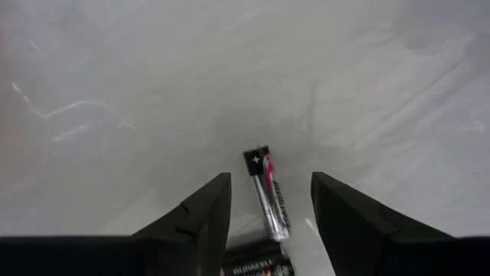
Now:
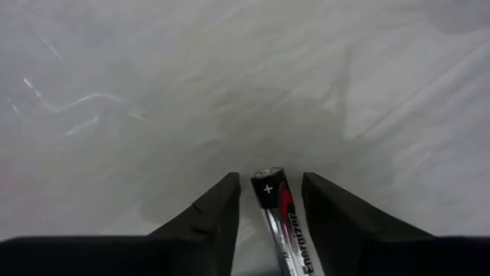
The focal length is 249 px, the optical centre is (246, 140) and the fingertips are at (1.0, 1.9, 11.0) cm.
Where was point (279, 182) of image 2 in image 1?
[264, 155]
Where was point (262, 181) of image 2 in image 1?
[251, 153]
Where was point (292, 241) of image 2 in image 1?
[273, 201]
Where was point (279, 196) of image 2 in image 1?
[263, 166]
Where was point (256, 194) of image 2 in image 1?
[247, 166]
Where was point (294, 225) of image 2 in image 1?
[275, 189]
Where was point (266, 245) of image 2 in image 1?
[253, 216]
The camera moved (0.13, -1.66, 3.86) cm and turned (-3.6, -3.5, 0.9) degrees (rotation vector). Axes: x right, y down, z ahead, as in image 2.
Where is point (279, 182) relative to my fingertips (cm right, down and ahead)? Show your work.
Match in image 1: (264, 155)
Lens distortion: small
Without the rotation = (264, 155) rotated by (3.6, 3.5, -0.9) degrees = (279, 139)
Disparity in y = 139 − 182 = -43 px
Pixels from centre = 139 − 140 = -1 px
Depth = (focal length × move down − pixels from centre × move ahead) / disparity = (249 × (-1.66) − (-1) × 3.86) / (-43) = (-413.34 − (-3.86)) / (-43) = -409.48 / (-43) = 9.5 cm
Right of the camera = (x − centre x) × depth / focal length = (279 − 246) × 9.5 / 249 = 1.3 cm
Down from the camera = (y − centre y) × depth / focal length = (182 − 140) × 9.5 / 249 = 1.6 cm
From the fingertips = (right, down, depth) − fingertips = (1.3, 1.6, 9.5) − (1.0, 1.9, 11.0) = (0.3, -0.3, -1.5) cm
Is that point where the fingertips would close? yes
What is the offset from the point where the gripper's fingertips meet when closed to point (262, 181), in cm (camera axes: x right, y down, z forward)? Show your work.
Match in image 1: (251, 153)
Lens distortion: small
Without the rotation = (251, 153) rotated by (3.6, 3.5, -0.9) degrees = (266, 137)
Disparity in y = 137 − 181 = -44 px
Pixels from centre = 137 − 140 = -3 px
Depth = (focal length × move down − pixels from centre × move ahead) / disparity = (249 × (-1.66) − (-3) × 3.86) / (-44) = (-413.34 − (-11.58)) / (-44) = -401.76 / (-44) = 9.1 cm
Right of the camera = (x − centre x) × depth / focal length = (262 − 246) × 9.1 / 249 = 0.6 cm
Down from the camera = (y − centre y) × depth / focal length = (181 − 140) × 9.1 / 249 = 1.5 cm
From the fingertips = (right, down, depth) − fingertips = (0.6, 1.5, 9.1) − (1.0, 1.9, 11.0) = (-0.4, -0.4, -1.9) cm
Is that point where the fingertips would close? maybe
